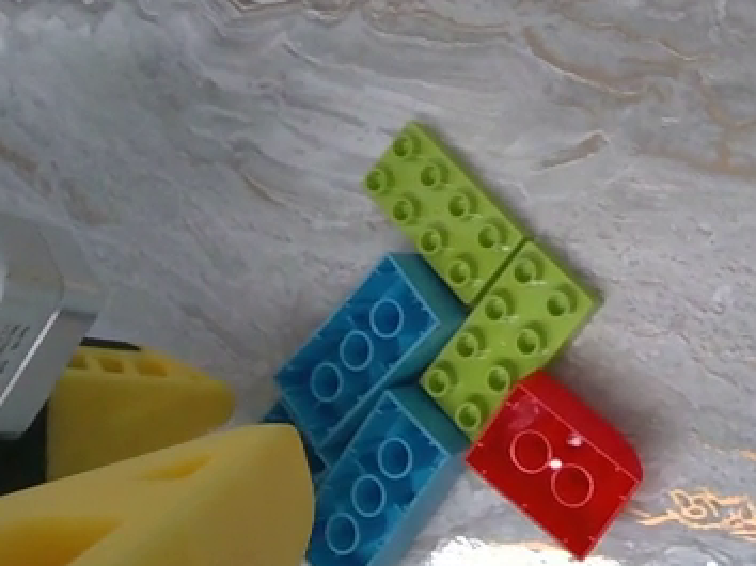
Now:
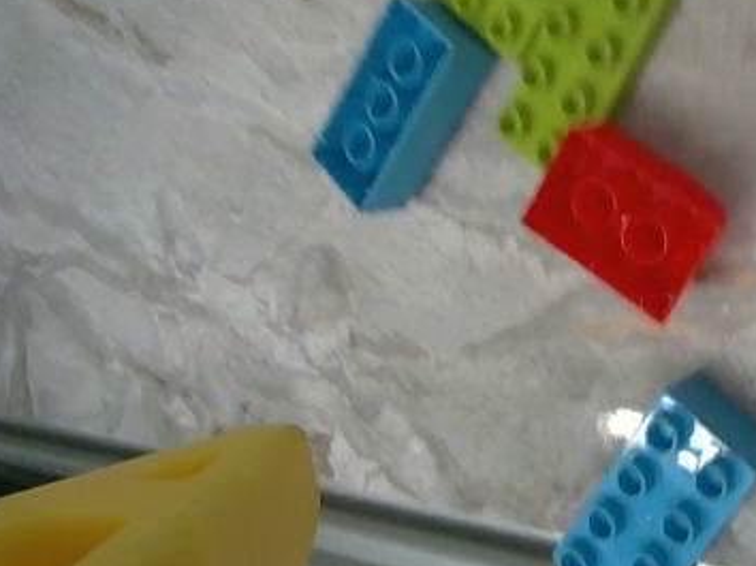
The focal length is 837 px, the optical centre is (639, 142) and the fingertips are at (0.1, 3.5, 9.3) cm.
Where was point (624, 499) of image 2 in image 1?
out of view
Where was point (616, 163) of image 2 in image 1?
[552, 411]
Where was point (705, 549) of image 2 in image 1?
out of view
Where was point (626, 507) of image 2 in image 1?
out of view
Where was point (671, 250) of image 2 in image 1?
[594, 497]
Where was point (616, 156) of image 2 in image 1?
[553, 405]
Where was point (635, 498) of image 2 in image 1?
out of view
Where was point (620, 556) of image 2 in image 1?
out of view
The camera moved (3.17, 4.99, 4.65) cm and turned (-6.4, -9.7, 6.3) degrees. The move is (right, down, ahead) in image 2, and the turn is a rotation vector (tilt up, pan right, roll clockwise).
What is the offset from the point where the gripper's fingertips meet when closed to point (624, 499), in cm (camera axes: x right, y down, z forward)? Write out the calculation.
Match in image 1: out of view, so can't triangulate
Estimated depth: about 21.5 cm
Right of the camera = (x - centre x) * depth / focal length = (624 - 639) * 21.5 / 837 = -0.4 cm
Down from the camera = (y - centre y) * depth / focal length = (499 - 142) * 21.5 / 837 = 9.2 cm
Offset = (right, down, depth) - fingertips = (-0.4, 9.2, 21.5) - (0.1, 3.5, 9.3) = (-0.5, 5.7, 12.2) cm
Would closing now pinch that exact spot? no
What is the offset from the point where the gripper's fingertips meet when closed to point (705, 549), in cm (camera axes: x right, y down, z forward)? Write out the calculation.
Match in image 1: out of view, so can't triangulate
Estimated depth: about 21.0 cm
Right of the camera = (x - centre x) * depth / focal length = (705 - 639) * 21.0 / 837 = 1.7 cm
Down from the camera = (y - centre y) * depth / focal length = (549 - 142) * 21.0 / 837 = 10.2 cm
Offset = (right, down, depth) - fingertips = (1.7, 10.2, 21.0) - (0.1, 3.5, 9.3) = (1.6, 6.7, 11.7) cm
Would closing now pinch that exact spot? no
